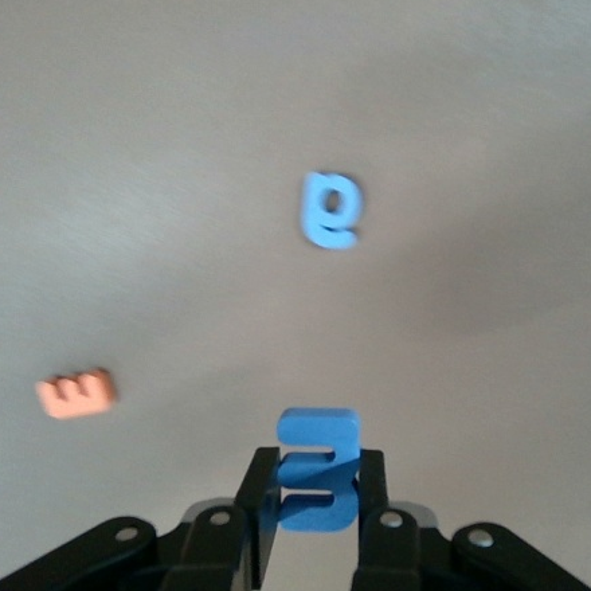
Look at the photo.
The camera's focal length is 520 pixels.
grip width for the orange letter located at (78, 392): 23 millimetres
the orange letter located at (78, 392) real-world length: 38 millimetres
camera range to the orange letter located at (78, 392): 262 millimetres
